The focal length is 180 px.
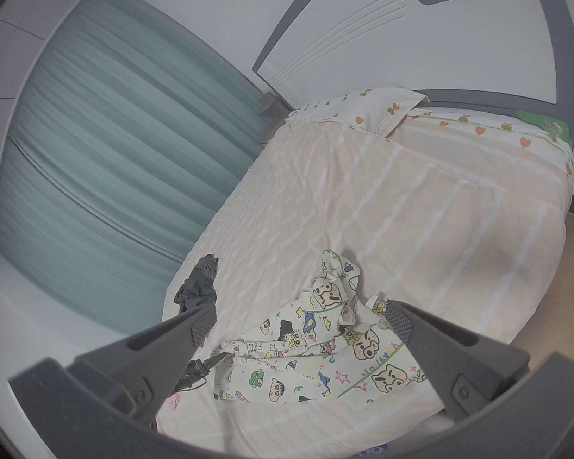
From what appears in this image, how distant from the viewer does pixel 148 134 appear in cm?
114.4

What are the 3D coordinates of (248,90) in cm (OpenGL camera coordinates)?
(-35.3, 119.0, -130.4)

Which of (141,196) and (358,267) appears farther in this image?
(141,196)

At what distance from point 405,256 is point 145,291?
237.7 cm

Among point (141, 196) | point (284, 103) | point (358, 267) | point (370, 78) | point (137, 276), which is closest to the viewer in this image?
point (358, 267)

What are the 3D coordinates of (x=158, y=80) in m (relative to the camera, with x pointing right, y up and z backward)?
(-1.041, 1.144, -0.976)

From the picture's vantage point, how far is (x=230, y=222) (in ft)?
3.37

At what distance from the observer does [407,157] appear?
0.32 m

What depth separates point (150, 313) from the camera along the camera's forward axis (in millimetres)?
1812

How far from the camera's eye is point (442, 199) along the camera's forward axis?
0.25 metres

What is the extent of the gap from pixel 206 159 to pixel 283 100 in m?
0.81

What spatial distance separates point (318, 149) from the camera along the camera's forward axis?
47.3 centimetres

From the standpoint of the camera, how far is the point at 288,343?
1.124 feet

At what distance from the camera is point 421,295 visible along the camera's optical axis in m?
0.23

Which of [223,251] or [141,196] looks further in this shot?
[141,196]

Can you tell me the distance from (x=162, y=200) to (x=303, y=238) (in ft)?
4.98

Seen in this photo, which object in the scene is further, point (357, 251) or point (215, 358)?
point (215, 358)

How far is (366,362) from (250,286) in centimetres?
42.5

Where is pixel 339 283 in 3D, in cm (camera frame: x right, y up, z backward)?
(8.5, -8.8, -28.3)

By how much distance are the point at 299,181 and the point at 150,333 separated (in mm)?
563

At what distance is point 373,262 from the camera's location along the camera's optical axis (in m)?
0.32

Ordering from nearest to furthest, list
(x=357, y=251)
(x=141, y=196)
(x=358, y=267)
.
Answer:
(x=358, y=267), (x=357, y=251), (x=141, y=196)

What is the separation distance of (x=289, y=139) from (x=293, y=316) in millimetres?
609
